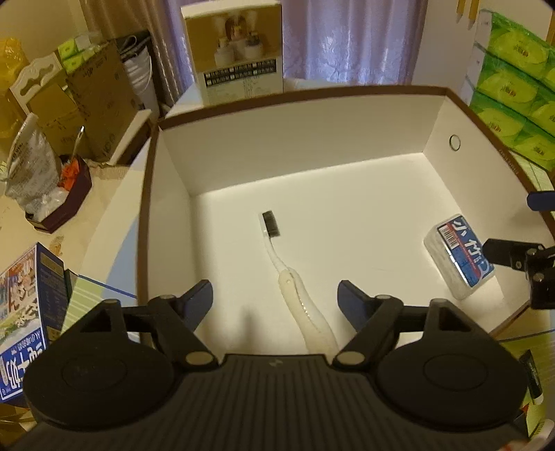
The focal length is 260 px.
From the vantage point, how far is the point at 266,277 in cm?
24.9

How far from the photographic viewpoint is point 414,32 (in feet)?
2.704

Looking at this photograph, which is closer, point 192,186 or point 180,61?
point 192,186

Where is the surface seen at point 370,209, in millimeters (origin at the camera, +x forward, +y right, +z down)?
(286, 110, -14)

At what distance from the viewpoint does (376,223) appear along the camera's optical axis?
27.6 cm

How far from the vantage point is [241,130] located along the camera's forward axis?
24.4 cm

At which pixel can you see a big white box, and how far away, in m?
(295, 139), 0.269 m

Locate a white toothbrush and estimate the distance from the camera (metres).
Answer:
(291, 278), 0.238 metres

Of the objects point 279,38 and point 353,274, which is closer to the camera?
point 353,274

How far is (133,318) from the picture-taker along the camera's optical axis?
0.276ft

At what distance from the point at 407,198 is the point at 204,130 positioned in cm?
24.7

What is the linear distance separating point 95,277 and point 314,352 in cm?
26.0

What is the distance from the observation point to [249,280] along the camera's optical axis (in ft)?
0.813

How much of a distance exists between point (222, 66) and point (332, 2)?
1.009 metres

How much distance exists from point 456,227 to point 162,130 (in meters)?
0.319

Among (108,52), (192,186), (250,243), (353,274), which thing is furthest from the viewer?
(108,52)

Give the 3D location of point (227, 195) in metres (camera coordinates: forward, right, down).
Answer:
(0.305, -0.058, -0.032)

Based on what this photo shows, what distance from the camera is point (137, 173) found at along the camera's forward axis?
33.8 centimetres

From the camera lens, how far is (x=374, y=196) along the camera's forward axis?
0.295 meters
